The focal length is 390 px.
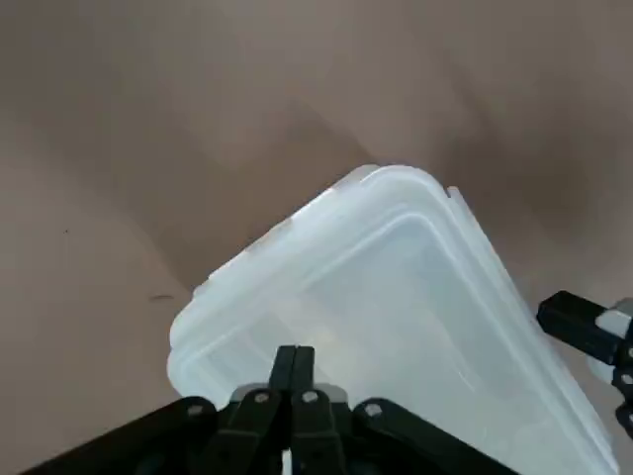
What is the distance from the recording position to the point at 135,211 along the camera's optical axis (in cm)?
28.4

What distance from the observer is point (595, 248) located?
0.289 meters

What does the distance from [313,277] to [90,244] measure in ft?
0.710

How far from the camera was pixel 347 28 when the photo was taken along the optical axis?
250 mm

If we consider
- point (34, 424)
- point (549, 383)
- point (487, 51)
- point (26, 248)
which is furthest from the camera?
point (34, 424)

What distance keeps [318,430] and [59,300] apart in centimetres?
29.9

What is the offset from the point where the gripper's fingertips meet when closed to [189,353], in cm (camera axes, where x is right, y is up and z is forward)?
(-4.7, 0.3, 0.8)

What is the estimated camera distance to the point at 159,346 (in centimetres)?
31.5

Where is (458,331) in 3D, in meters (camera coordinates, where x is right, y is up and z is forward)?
(0.101, -0.064, 0.276)

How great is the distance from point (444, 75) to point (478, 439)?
263 millimetres

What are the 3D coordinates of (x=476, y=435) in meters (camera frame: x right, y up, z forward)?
(0.119, -0.145, 0.286)

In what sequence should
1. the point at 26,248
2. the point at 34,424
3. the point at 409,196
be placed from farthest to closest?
the point at 34,424, the point at 26,248, the point at 409,196

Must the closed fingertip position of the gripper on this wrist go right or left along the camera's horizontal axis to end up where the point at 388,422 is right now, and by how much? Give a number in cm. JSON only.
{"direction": "right", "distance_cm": 2.6}

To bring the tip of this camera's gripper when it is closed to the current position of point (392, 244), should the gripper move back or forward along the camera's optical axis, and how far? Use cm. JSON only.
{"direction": "forward", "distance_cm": 9.8}

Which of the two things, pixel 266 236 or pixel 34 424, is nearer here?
pixel 266 236

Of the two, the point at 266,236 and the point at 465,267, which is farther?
the point at 266,236

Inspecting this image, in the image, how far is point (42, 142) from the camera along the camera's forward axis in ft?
0.889

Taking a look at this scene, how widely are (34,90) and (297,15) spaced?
18.7 centimetres

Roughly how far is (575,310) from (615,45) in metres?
0.183

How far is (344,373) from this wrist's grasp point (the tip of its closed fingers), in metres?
0.162

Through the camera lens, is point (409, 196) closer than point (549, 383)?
Yes

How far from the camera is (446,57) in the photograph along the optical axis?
10.00 inches

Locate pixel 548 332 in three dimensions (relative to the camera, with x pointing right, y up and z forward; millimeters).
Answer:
(127, -49, 210)

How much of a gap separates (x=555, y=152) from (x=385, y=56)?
0.138 meters

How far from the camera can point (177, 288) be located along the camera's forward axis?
0.301 meters

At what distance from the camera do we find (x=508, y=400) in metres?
0.263

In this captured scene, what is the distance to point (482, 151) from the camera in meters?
0.270
